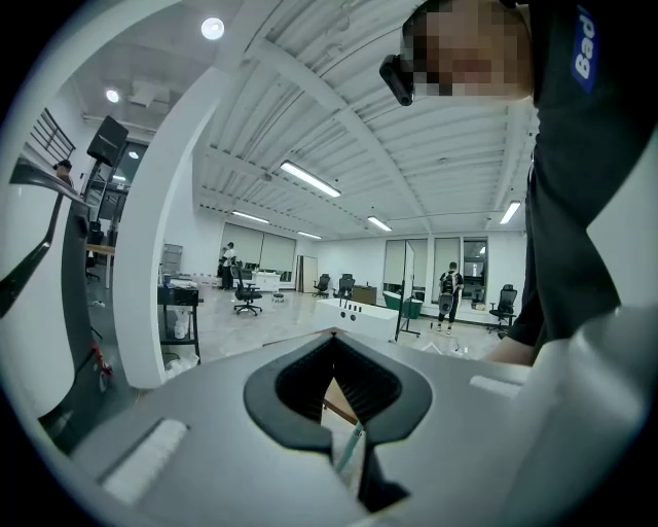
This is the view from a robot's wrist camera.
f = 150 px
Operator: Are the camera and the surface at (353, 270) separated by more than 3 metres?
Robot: Yes.
